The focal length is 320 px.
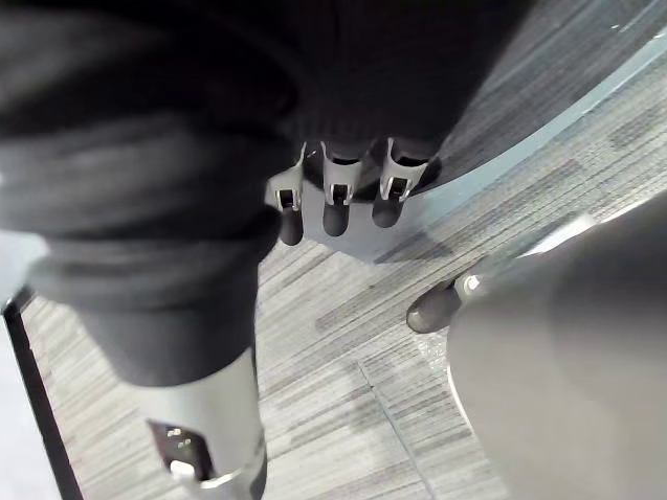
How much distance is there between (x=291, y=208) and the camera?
0.146 metres

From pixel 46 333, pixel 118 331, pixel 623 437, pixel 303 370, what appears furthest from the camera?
pixel 46 333

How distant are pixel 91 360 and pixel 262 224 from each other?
1.093 metres

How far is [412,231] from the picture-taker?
1.822 ft

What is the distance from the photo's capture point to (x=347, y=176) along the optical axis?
0.151m

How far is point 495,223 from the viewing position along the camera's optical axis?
0.541 meters

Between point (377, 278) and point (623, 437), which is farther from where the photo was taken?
point (377, 278)

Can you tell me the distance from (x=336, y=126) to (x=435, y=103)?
0.025m

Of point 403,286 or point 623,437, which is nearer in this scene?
point 623,437

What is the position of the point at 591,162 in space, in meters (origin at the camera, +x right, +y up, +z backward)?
(0.397, 0.134, -0.506)

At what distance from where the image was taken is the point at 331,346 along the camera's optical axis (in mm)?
622

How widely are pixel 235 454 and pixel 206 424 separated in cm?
1.0

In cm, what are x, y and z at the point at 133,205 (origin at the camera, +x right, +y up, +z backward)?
(-2.7, 0.6, -4.2)

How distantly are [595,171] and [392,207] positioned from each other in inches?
19.86

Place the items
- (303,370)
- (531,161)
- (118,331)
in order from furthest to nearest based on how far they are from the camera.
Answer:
(303,370) → (531,161) → (118,331)

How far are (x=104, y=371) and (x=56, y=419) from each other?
0.282 m

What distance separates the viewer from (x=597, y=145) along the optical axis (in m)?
0.506

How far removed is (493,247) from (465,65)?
53.2 centimetres

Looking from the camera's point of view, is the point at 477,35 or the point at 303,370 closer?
the point at 477,35

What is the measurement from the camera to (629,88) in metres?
0.500

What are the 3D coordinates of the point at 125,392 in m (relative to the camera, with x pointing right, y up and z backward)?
(-0.550, -0.378, -0.808)

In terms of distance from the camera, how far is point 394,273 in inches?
23.28

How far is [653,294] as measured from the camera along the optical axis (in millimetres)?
111
